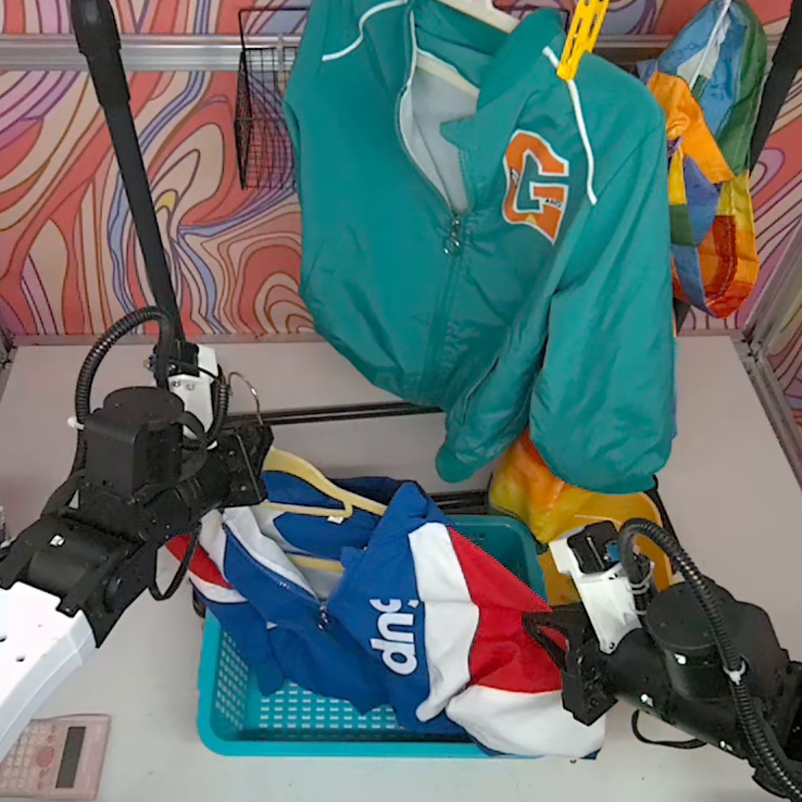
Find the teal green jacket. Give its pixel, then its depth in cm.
(495, 251), 74.0 cm
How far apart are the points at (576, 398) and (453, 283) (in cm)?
19.0
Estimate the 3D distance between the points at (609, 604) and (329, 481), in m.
0.268
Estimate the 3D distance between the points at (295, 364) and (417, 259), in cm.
43.2
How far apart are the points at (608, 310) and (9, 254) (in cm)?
87.7
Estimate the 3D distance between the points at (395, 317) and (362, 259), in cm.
7.2
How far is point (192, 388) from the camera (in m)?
0.666
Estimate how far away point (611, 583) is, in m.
0.595
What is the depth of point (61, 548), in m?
0.529
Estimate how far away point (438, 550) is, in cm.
69.4
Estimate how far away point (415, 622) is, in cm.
75.5
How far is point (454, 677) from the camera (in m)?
0.722
